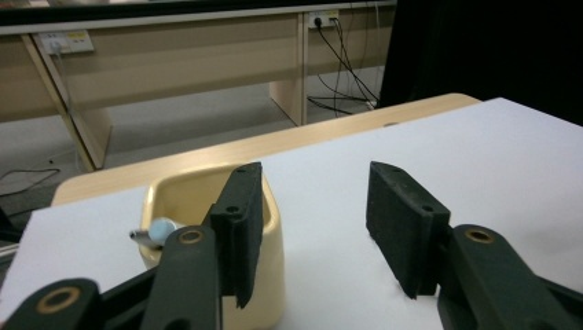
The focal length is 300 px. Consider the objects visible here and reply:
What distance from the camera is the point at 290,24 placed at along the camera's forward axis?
157.1 cm

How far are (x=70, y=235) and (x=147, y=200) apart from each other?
0.197 metres

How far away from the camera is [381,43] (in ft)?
5.868

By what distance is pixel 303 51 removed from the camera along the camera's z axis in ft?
5.457

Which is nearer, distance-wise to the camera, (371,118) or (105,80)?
(371,118)

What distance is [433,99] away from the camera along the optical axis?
66.3cm

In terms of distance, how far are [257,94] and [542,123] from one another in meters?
2.176

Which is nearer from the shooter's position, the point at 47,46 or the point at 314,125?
the point at 314,125

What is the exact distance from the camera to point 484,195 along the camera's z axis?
36.5cm

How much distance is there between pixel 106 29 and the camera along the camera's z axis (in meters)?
1.308

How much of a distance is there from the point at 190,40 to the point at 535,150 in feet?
4.760

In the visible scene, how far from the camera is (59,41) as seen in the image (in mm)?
1257

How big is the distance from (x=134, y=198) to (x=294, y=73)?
1512mm

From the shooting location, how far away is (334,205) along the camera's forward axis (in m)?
0.354

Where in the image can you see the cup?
(267, 227)

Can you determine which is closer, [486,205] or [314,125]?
[486,205]

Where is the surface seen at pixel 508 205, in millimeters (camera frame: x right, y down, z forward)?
(257, 48, 350)

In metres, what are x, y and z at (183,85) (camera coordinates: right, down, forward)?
(-0.567, -0.419, 1.570)
